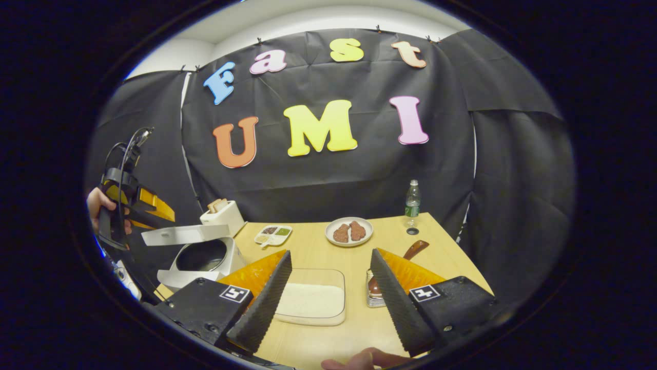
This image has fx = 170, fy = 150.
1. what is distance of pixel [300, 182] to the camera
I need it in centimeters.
roughly 85.0 cm
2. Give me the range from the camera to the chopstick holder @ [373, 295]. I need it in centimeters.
roughly 29.0 cm
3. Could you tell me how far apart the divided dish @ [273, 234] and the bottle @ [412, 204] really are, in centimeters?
roughly 61.4 cm
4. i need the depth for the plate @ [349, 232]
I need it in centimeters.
roughly 66.0 cm
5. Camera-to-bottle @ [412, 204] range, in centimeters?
roughly 59.7 cm
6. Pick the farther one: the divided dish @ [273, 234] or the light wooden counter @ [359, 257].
the divided dish
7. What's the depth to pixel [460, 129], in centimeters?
roughly 69.6 cm
